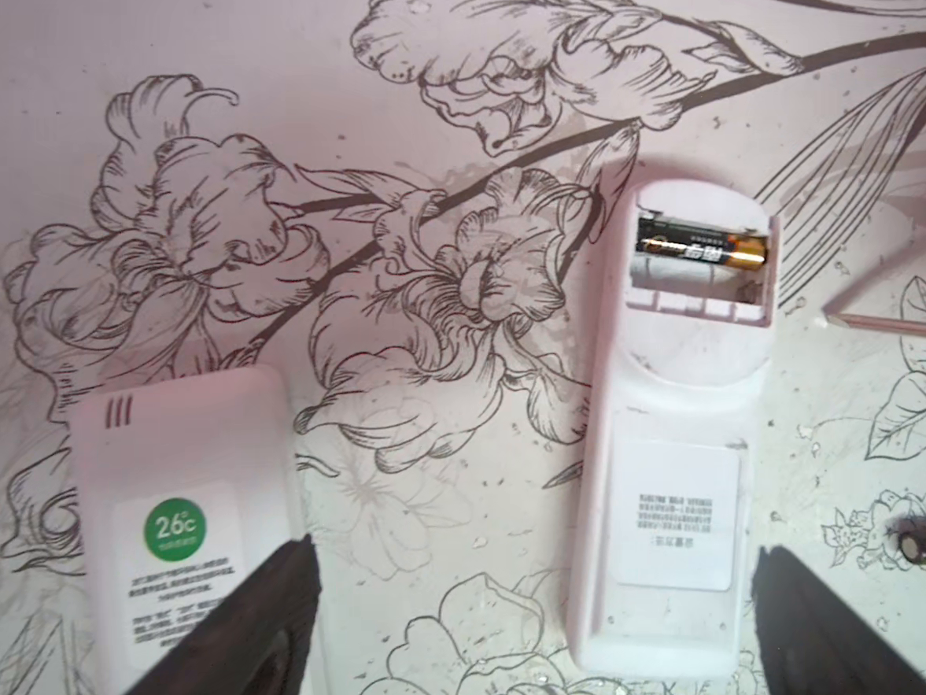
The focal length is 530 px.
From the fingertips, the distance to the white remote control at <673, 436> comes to 3.4in.
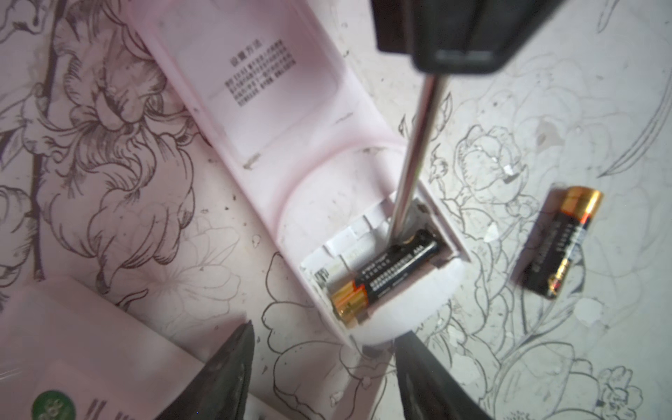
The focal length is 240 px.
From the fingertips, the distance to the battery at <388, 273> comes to 1.5in.
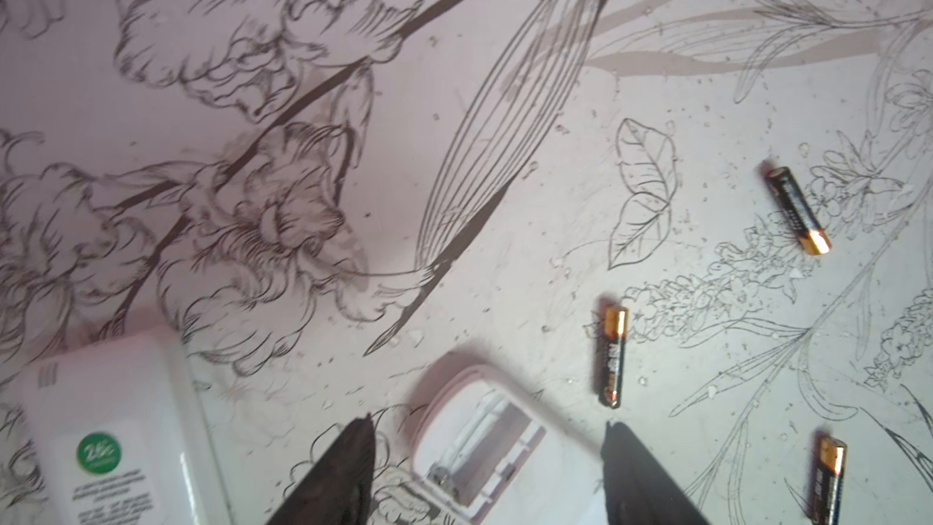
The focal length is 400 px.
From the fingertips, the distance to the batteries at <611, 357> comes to 4.4in.
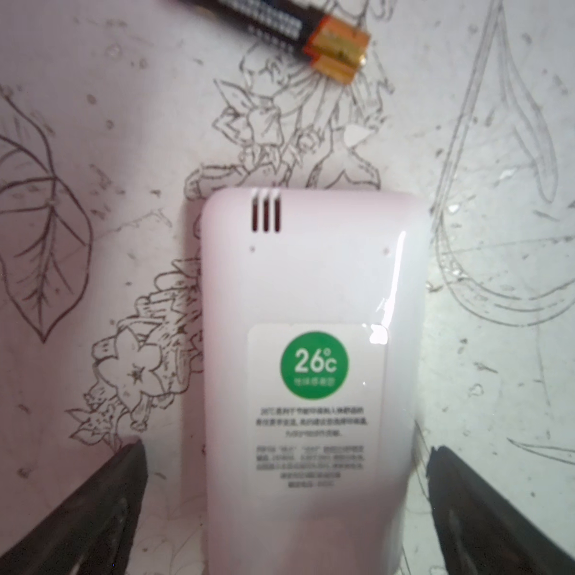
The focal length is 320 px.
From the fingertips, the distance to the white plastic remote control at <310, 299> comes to 2.1in.
